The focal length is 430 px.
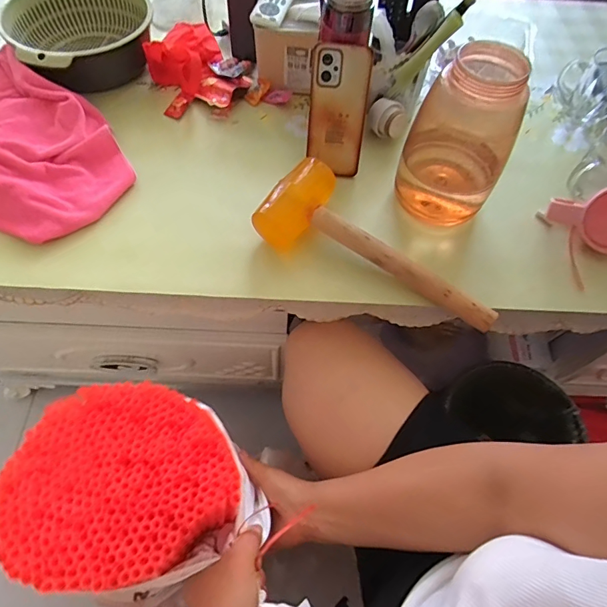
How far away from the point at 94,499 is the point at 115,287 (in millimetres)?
247

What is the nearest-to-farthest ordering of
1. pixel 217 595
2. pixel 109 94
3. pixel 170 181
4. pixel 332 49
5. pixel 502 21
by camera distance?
pixel 217 595
pixel 332 49
pixel 170 181
pixel 109 94
pixel 502 21

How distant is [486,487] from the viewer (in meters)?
0.38

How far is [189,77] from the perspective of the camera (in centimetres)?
69.0

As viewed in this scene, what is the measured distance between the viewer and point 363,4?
53.5cm

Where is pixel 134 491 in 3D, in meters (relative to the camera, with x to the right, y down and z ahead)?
(-0.145, 0.162, 0.372)

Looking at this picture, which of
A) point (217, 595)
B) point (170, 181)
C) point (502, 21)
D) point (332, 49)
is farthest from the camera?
point (502, 21)

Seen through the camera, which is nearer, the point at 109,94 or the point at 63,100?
the point at 63,100

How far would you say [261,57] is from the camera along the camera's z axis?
689mm

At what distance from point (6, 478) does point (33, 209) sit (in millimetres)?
340

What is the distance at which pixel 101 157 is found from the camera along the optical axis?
24.35 inches

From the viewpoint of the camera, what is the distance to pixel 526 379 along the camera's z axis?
735 millimetres

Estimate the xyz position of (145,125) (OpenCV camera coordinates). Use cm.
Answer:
(-24.8, -28.0, 68.0)

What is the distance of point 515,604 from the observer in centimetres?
26.7

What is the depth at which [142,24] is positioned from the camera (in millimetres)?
699

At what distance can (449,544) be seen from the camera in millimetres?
410

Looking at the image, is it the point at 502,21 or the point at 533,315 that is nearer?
the point at 533,315

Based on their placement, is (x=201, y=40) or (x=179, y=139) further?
(x=201, y=40)

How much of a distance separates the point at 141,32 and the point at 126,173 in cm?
25.9

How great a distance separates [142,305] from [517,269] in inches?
19.21

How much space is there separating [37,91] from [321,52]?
41.2 cm

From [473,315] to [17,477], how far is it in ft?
1.58

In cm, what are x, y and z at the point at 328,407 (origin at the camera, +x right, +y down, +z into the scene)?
(3.1, 12.8, 53.4)
